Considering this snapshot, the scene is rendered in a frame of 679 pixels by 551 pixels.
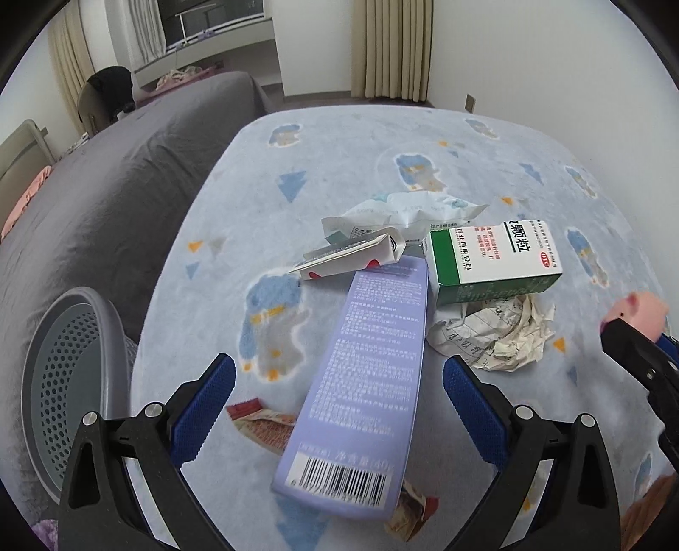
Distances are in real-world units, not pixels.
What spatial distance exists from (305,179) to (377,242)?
172 millimetres

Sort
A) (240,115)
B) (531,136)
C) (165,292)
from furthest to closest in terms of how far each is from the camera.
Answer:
(240,115) → (531,136) → (165,292)

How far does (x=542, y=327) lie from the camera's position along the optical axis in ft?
0.42

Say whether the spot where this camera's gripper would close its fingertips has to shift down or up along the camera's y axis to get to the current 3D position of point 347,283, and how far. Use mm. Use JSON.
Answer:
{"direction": "up", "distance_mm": 35}

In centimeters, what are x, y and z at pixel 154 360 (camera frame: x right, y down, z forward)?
(-14.9, 6.1, 16.3)

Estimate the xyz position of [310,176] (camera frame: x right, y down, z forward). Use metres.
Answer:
(-0.034, -0.122, 0.275)

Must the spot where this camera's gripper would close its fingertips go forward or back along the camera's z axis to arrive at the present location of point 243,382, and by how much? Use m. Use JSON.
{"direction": "forward", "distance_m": 0.026}

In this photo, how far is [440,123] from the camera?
359mm

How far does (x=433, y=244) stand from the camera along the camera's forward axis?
13.6 centimetres

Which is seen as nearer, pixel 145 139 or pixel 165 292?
pixel 165 292

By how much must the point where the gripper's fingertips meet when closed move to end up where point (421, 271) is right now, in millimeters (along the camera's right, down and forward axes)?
(49, -42, 20)

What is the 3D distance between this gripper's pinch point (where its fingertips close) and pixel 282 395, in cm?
5.5

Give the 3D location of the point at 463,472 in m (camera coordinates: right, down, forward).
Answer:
(0.076, 0.117, 0.116)

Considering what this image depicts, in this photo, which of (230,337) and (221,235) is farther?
(221,235)

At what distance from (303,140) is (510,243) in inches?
12.16

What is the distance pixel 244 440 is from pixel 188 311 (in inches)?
4.43

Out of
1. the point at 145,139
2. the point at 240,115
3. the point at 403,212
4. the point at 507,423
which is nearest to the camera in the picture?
the point at 507,423

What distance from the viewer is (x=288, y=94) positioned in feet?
5.16

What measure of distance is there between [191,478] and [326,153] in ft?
1.18

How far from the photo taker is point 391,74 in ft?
4.28

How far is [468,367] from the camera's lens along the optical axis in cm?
9.5

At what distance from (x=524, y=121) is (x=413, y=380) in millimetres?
974

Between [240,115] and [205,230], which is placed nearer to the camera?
[205,230]

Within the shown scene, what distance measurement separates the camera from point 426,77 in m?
1.29

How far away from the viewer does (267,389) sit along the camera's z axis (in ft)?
0.51

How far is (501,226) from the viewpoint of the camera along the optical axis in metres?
0.13

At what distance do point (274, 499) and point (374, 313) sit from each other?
130mm
